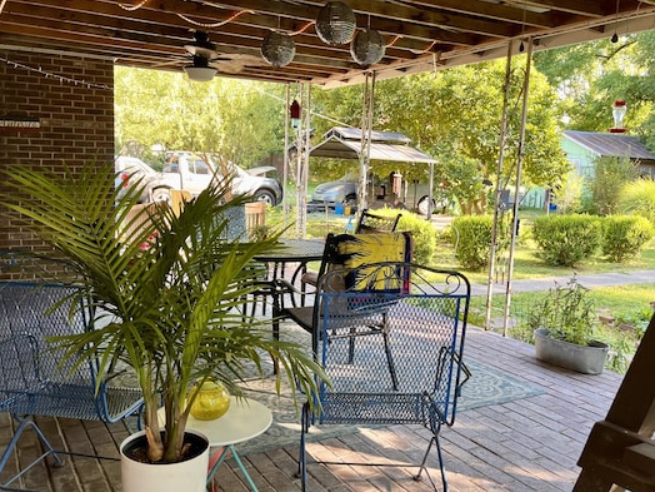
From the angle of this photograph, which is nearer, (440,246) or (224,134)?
(440,246)

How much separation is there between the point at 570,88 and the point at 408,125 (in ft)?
41.0

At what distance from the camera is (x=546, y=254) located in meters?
9.77

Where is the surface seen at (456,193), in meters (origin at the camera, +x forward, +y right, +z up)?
(11.80, 2.70, 1.10)

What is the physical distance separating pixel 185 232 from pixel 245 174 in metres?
11.8

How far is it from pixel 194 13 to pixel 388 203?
10.4 metres

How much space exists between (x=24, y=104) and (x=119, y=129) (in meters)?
9.55

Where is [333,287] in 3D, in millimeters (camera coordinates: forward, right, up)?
(2974, 28, -220)

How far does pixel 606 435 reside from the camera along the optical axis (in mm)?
1067

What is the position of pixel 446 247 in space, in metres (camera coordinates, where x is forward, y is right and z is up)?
(10.63, 2.25, -0.02)

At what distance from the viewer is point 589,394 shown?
11.5 feet

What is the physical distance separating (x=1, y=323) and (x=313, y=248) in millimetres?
2165

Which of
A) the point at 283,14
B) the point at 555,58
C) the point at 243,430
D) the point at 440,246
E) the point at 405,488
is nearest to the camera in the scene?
the point at 243,430

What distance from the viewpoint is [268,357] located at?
4050mm

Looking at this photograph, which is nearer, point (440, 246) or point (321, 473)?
point (321, 473)

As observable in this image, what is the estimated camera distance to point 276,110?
1759cm

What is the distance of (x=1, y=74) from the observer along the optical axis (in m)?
5.20

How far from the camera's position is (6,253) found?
1954mm

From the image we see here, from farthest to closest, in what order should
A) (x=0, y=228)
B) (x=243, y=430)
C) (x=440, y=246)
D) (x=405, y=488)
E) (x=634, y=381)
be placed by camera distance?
(x=440, y=246) → (x=0, y=228) → (x=405, y=488) → (x=243, y=430) → (x=634, y=381)

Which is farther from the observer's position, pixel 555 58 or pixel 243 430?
pixel 555 58

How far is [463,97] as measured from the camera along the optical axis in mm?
10294

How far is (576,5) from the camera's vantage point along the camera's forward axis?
3.92 metres

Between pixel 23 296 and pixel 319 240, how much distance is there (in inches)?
110
